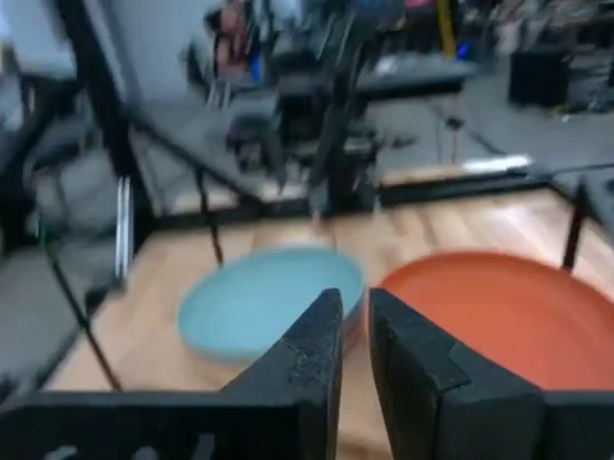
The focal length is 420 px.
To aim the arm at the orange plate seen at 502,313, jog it 0.152 metres right and 0.142 metres down.
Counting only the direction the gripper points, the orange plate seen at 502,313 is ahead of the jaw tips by 0.224 metres.
